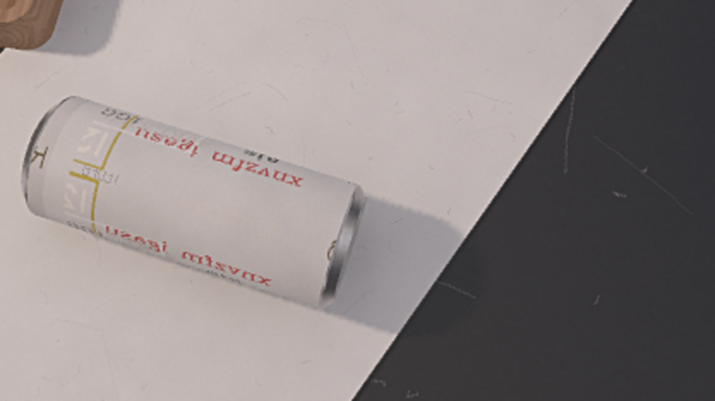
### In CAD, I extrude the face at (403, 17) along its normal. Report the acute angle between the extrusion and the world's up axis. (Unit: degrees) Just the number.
0

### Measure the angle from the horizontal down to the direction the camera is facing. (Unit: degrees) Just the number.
76

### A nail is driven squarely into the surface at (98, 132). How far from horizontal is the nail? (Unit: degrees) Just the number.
69

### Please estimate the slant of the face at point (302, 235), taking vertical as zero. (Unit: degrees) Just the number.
79

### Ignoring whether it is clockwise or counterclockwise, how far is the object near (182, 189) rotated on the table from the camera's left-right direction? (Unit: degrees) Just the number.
18

